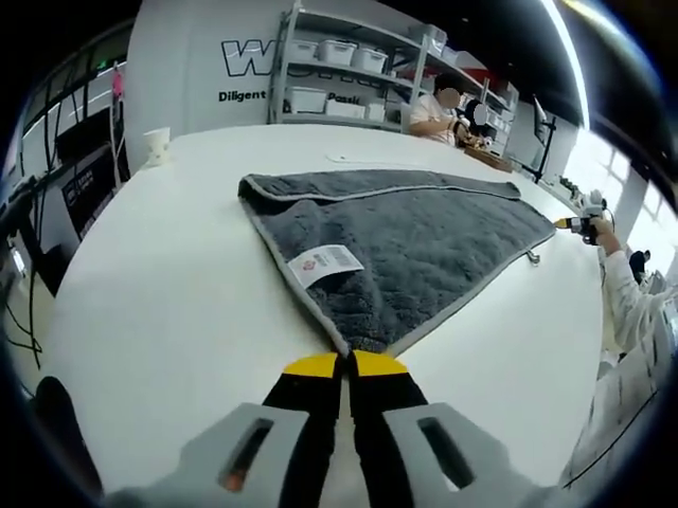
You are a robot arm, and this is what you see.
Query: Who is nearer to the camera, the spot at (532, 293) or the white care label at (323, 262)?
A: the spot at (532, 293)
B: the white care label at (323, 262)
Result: B
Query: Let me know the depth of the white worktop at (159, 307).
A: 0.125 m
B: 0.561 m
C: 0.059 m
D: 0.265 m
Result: A
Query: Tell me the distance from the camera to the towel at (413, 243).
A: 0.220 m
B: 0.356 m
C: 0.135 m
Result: A
